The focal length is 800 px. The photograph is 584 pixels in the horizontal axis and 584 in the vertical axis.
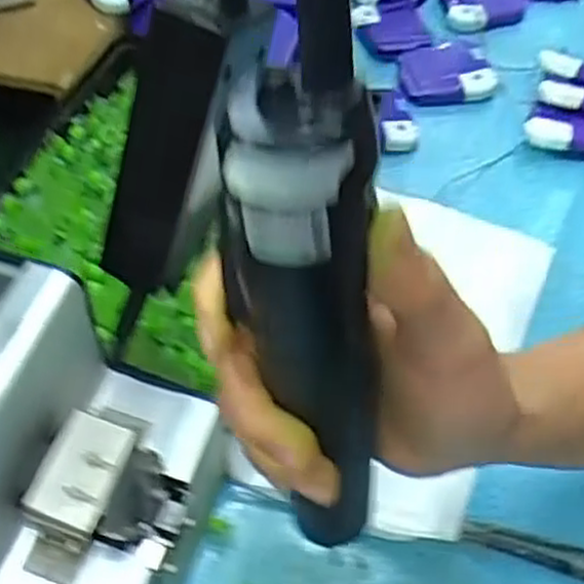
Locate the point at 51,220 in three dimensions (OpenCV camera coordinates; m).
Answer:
(-0.140, -0.042, 0.450)

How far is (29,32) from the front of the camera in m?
0.567

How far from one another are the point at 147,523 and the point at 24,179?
23.8 cm

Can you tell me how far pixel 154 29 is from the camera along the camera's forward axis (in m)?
0.271

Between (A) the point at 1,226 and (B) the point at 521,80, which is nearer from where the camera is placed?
(A) the point at 1,226

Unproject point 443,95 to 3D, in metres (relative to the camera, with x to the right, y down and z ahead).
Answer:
(0.109, -0.144, 0.602)

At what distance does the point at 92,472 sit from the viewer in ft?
0.970

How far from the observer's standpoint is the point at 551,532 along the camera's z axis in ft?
1.312

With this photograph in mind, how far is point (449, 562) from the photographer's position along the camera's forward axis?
38.6 cm

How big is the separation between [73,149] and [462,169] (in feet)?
0.843

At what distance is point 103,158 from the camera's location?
498 mm

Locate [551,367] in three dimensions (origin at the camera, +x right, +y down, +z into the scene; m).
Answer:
(0.091, 0.027, 0.301)

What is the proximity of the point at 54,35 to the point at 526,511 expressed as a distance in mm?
435

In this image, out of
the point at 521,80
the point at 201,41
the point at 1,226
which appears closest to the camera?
the point at 201,41

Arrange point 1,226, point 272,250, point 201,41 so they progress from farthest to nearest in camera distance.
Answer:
1. point 1,226
2. point 201,41
3. point 272,250

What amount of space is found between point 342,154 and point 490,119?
0.438 m

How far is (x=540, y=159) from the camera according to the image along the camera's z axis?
1.837 ft

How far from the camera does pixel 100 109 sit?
0.509m

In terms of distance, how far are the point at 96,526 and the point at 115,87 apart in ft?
1.182

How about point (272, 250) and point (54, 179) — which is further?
point (54, 179)

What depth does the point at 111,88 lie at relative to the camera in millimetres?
561

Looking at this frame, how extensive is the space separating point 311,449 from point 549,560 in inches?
7.41
